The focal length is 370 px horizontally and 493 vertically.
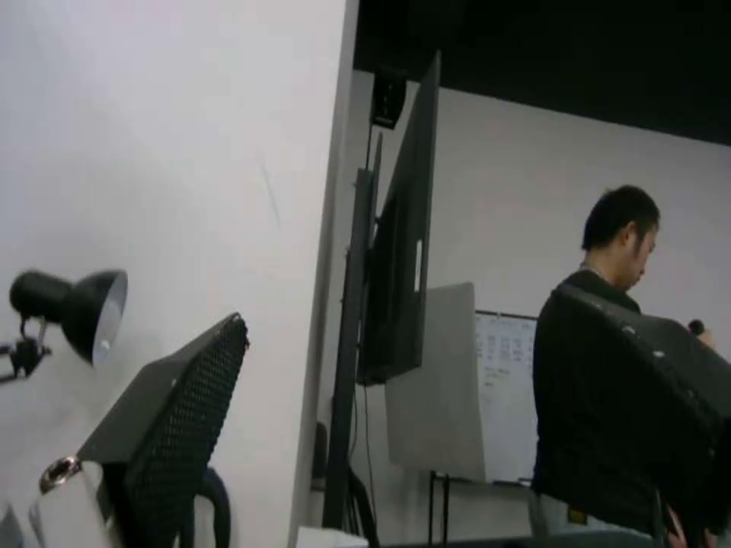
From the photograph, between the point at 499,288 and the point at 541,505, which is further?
the point at 499,288

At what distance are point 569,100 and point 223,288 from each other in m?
3.22

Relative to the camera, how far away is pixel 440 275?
2.79 meters

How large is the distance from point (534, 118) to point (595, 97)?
0.47 meters

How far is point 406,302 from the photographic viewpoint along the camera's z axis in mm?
767

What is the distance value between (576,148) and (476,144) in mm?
847

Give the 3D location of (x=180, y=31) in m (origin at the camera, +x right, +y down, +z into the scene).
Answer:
(-0.424, -0.421, 0.845)

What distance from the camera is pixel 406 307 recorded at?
763mm

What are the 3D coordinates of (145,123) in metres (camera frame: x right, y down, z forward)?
(-0.478, -0.247, 0.798)

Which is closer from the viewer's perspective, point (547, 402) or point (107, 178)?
point (107, 178)

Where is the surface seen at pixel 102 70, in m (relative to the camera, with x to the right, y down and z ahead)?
(-0.587, -0.344, 0.819)

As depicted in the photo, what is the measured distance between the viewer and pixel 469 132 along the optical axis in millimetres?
3034

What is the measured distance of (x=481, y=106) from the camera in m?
3.09

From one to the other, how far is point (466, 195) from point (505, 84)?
0.76 metres

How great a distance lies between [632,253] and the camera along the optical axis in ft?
3.97

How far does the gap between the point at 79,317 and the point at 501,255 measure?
268.2 centimetres

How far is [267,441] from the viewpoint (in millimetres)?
701

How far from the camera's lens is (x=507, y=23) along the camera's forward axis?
2.57m

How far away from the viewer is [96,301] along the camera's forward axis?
2.156 ft

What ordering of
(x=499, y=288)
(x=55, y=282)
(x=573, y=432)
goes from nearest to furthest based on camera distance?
(x=55, y=282)
(x=573, y=432)
(x=499, y=288)

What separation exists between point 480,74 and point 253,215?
104.59 inches

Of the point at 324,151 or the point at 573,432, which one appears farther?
the point at 573,432

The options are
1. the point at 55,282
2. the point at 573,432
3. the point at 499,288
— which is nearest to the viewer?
the point at 55,282
